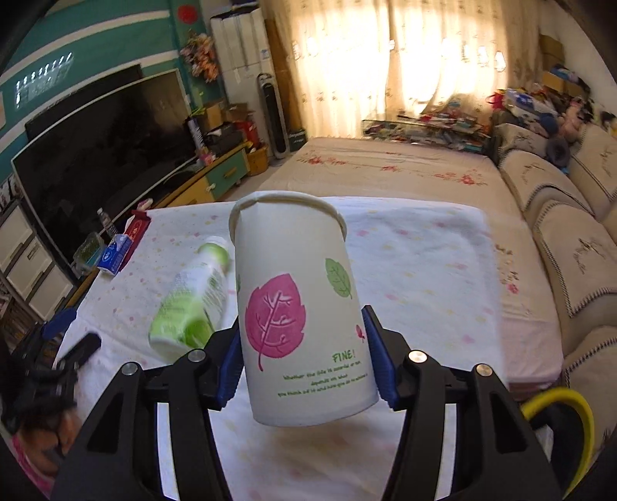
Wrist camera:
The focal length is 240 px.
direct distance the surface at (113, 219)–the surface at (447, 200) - 83 in
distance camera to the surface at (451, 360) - 6 in
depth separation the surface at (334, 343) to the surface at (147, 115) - 45 in
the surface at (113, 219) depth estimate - 47 in
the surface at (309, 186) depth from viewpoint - 58 in
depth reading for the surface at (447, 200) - 46 in
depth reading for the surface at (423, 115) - 74 in
